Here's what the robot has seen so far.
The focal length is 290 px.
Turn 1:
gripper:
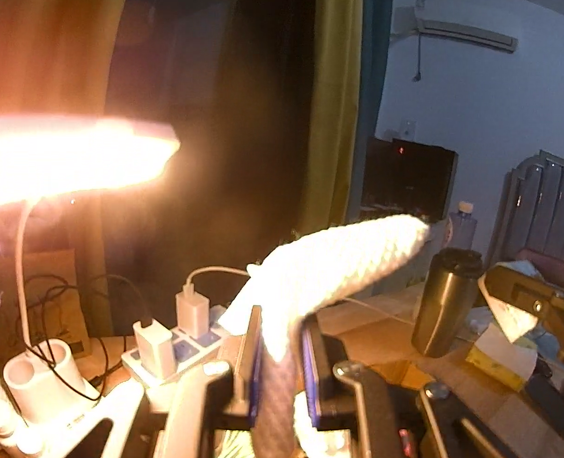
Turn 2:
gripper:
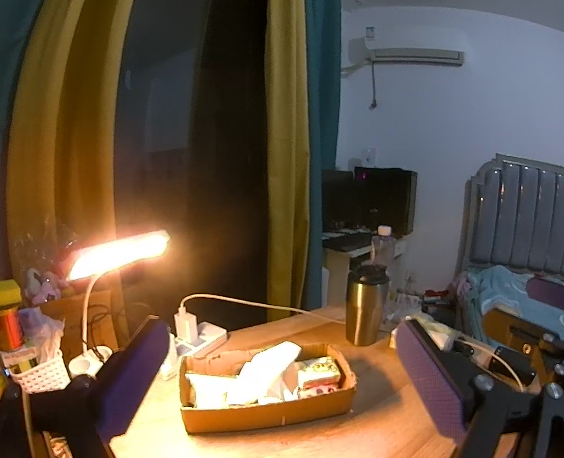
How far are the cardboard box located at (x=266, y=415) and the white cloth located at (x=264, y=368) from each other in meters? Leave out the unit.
0.082
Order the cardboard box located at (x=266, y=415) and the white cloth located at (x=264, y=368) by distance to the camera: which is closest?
cardboard box
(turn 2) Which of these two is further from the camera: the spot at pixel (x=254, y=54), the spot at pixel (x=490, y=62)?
spot at pixel (x=490, y=62)
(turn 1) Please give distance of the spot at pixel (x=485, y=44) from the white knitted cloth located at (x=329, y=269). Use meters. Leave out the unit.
2.425
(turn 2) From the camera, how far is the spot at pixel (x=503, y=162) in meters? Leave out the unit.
1.620
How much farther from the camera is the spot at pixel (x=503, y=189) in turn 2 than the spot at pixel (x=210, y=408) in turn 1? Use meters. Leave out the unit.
1.584
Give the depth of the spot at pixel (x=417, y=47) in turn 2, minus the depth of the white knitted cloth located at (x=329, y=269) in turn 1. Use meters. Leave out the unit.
1.662
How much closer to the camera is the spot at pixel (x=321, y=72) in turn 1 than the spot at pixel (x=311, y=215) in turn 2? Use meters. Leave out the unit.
0.448
